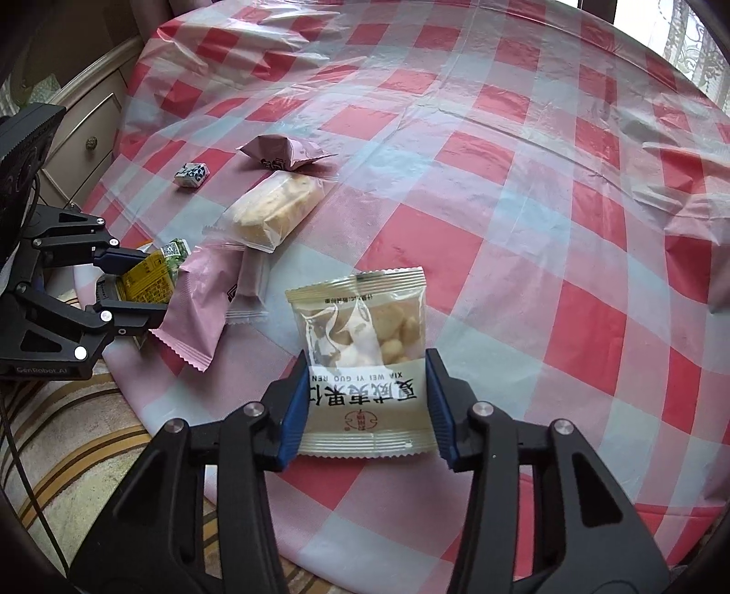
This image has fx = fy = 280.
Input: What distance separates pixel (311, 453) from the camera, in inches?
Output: 3.9
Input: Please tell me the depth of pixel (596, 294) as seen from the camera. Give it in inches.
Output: 5.2
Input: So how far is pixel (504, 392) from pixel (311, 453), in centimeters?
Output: 9.1
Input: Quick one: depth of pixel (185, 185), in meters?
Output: 0.206
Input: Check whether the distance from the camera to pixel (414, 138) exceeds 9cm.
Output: Yes
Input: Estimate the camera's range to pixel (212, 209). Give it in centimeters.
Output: 18.9
